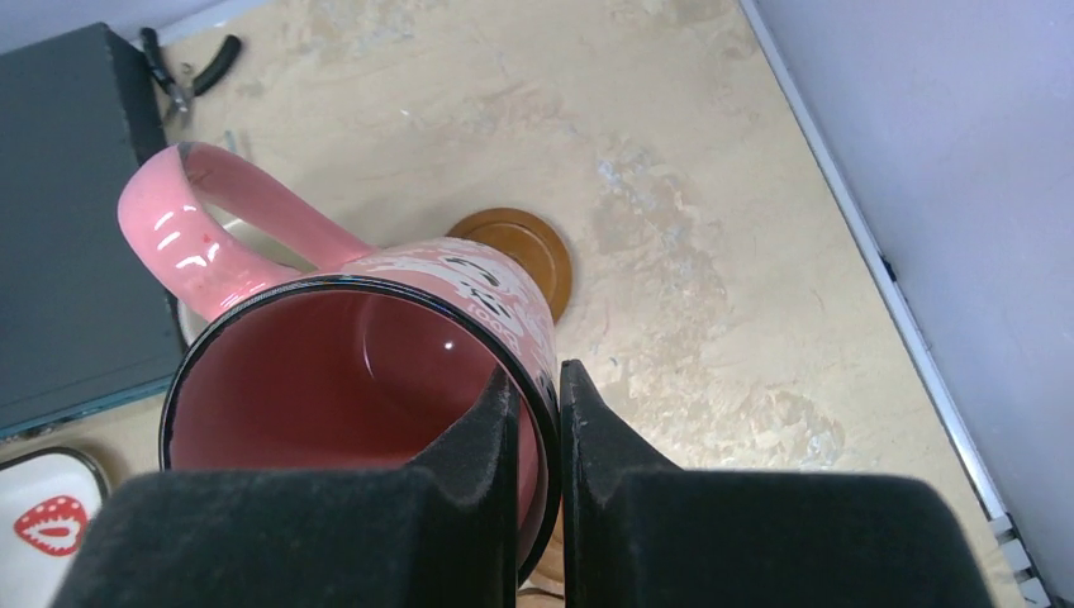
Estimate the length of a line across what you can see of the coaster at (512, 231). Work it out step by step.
Real span ~ 9.3 cm
Edges: (477, 212), (570, 287)
Span in the image = sqrt((570 - 477)**2 + (287 - 212)**2) = 119 px
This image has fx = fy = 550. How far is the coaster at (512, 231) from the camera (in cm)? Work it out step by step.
Depth = focal length * real span / span in the image = 550 * 9.3 / 119 = 43.0 cm
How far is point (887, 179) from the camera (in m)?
0.408
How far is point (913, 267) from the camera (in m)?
0.418
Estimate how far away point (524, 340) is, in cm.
13.0
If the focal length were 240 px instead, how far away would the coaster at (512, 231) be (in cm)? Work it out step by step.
Depth = focal length * real span / span in the image = 240 * 9.3 / 119 = 18.8 cm
